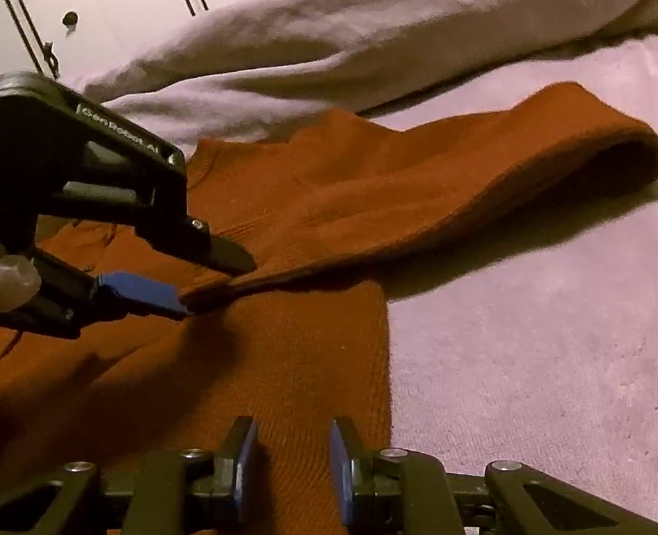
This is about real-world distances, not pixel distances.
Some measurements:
[request] Compute the norm of the vector from point (156, 472) to point (342, 92).
[reply] 43.3 cm.
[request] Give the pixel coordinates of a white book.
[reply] No white book visible.
[request] For point (608, 185) and the cardigan located at (300, 366), whose distance to the camera is larger?
[reply] Point (608, 185).
[request] Which has the larger depth value, the lilac bedspread located at (636, 362) or point (341, 201)?
[reply] Point (341, 201).
[request] Along the viewing direction, how far away is point (248, 309)?
[reply] 22.3 cm.
